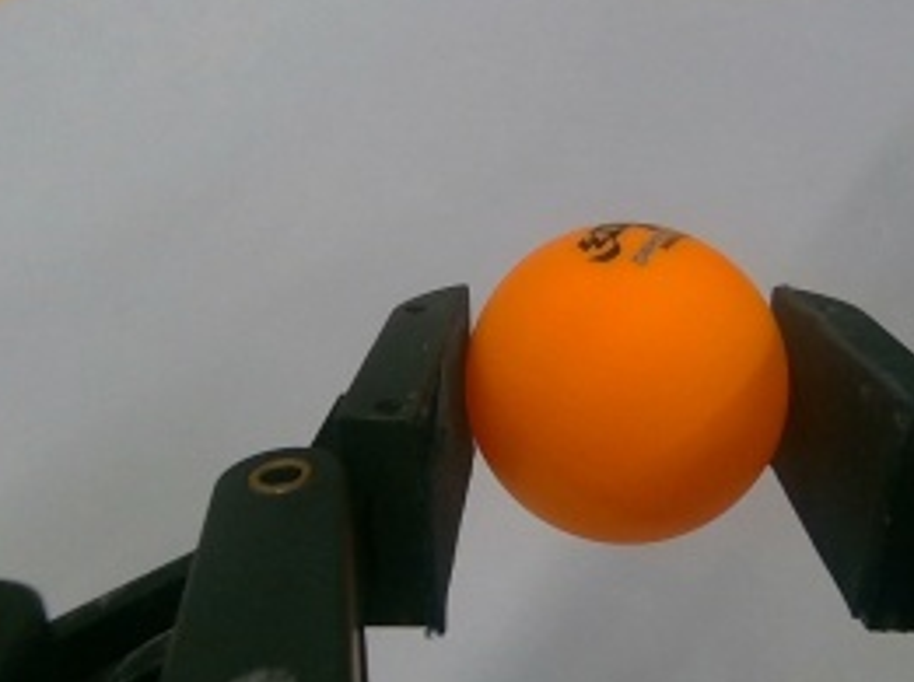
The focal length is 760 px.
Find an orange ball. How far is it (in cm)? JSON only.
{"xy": [628, 368], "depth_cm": 8.5}
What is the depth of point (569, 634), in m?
0.199
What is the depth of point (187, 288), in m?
0.231
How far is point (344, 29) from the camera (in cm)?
29.5
